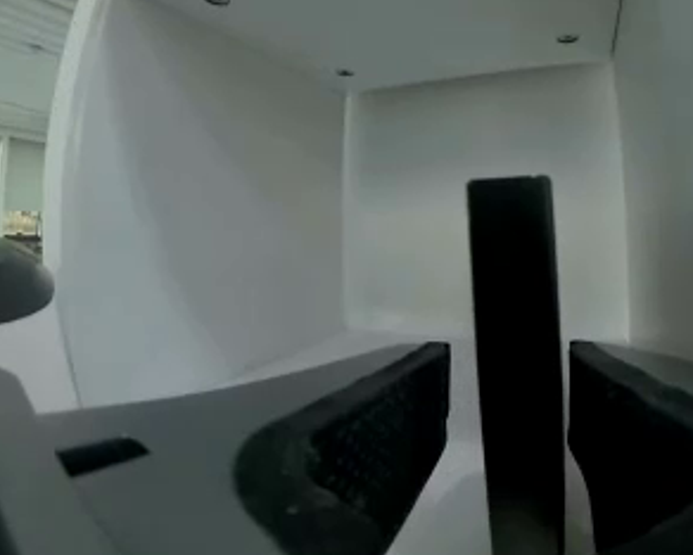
1. Checking: how far is point (563, 124) from my camera right now?
About 22.9 centimetres.
2. depth of the white shelf floor seen at (461, 404)
About 20.7 centimetres.
3. is point (644, 231) nearer to camera compared to point (240, 46)
Answer yes or no.
Yes.
4. If I'm looking through this camera, how far away is point (411, 283)?
About 33.3 centimetres.
5. What distance is point (350, 188) from the camera at?
About 35.4 centimetres.
6. What depth does the camera see point (316, 221) at?
About 33.1 centimetres.
